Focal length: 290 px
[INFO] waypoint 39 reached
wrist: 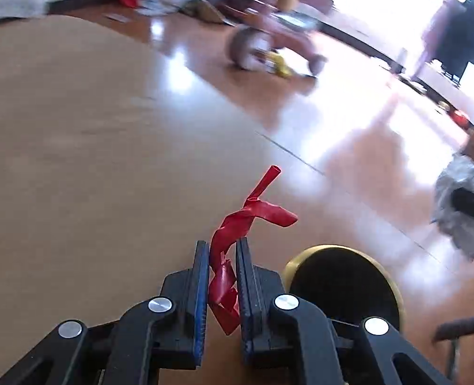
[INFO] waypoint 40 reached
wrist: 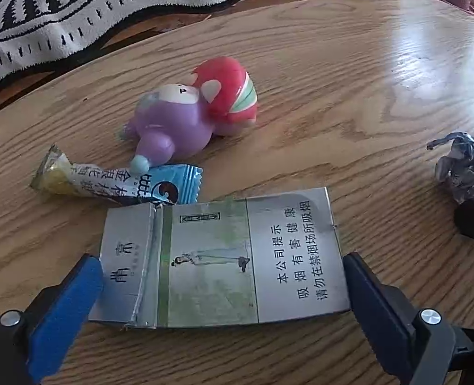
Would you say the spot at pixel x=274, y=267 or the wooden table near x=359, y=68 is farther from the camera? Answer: the wooden table near x=359, y=68
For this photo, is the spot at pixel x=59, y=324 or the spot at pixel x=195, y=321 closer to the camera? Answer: the spot at pixel x=59, y=324
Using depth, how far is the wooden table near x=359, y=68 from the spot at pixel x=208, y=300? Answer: 207 mm
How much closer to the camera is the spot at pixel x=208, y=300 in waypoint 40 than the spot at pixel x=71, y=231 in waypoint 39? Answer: 67 mm
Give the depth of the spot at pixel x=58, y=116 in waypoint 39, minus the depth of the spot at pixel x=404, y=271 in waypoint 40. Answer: 116 mm
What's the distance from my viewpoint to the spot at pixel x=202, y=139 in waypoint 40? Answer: 136 mm
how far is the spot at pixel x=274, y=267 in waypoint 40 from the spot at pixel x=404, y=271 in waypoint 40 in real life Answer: 65 mm
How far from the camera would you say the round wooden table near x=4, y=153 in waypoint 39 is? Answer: 188 mm
